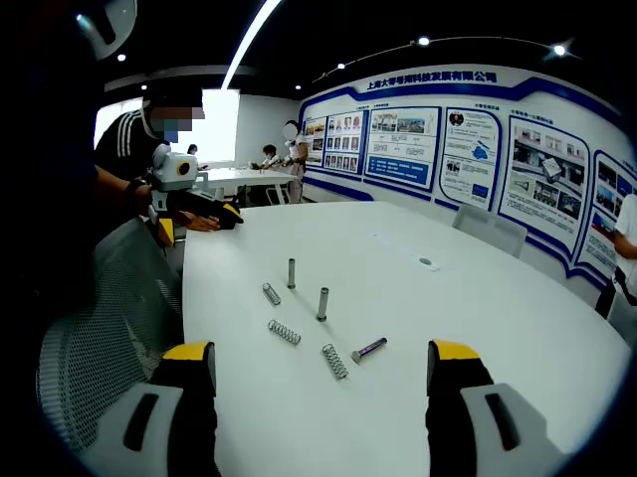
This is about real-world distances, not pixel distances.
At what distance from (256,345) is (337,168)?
12.084ft

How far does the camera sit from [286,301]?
1.166 ft

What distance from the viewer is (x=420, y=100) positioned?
6.303 ft

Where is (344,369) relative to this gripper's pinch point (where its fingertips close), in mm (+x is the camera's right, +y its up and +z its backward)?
(25, -95, -105)

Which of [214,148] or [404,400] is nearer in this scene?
[404,400]

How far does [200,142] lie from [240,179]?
282.8 cm

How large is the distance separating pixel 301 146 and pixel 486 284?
263.8 centimetres

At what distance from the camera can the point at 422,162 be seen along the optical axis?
7.092ft

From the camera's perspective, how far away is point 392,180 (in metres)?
2.618

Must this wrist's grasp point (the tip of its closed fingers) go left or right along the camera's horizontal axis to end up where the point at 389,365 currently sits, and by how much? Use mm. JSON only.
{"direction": "right", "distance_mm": 88}

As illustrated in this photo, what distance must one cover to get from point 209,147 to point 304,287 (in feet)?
15.651

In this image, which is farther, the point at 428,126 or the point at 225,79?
the point at 225,79

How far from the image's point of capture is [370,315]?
1.108 ft

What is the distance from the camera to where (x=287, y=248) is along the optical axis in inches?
21.76

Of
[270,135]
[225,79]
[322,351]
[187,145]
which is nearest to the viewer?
[322,351]

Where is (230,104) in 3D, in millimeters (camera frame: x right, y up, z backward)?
(-2063, 3156, -3603)

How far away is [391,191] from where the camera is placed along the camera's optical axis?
268.1cm

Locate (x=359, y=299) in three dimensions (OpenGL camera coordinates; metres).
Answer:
(0.070, -0.102, -0.379)

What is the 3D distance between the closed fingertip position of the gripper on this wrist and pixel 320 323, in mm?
198

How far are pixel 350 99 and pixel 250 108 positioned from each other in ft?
7.969

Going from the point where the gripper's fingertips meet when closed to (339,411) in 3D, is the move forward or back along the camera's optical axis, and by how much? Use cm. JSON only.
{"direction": "forward", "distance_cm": 5.1}

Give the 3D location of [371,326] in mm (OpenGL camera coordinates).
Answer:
(80, -132, -314)

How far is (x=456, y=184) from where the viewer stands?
186.1 cm

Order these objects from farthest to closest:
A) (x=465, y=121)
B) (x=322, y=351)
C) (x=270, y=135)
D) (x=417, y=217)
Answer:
(x=270, y=135) → (x=465, y=121) → (x=417, y=217) → (x=322, y=351)

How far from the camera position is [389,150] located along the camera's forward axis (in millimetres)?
2550

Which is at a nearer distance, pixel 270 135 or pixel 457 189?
pixel 457 189

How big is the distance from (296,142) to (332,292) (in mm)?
2608
